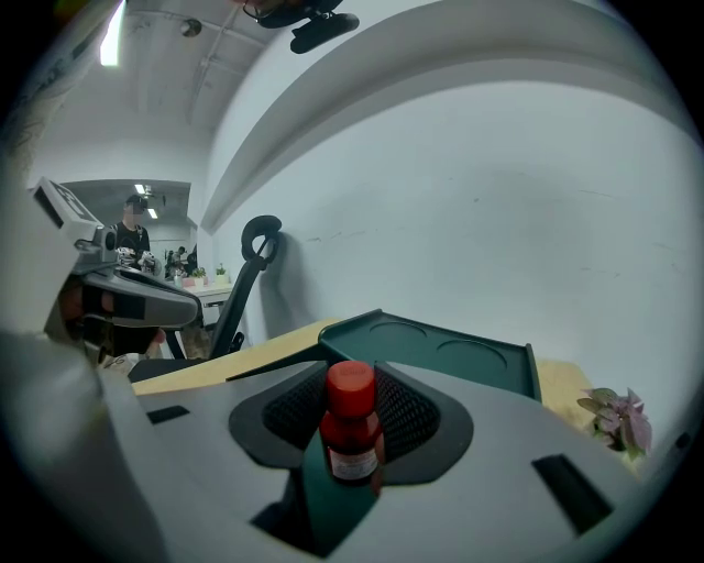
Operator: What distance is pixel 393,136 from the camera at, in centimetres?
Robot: about 32.9 centimeters
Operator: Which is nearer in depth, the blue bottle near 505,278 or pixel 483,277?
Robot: I can't see the blue bottle here.
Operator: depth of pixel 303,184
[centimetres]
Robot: about 54.9 centimeters
